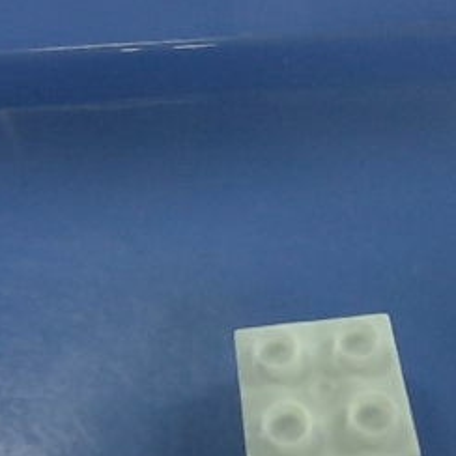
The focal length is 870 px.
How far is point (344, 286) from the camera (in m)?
0.21
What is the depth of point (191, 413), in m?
0.19
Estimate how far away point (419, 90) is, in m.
0.24
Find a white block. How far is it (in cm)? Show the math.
Position in the image: (324, 404)
Endpoints: (244, 413), (405, 397)
Size in pixels = √((405 - 244)² + (413 - 397)²) = 162 px
True size ≈ 3.1 cm
Depth = focal length · true size / size in pixels = 870 · 3.1 / 162 = 16.6 cm
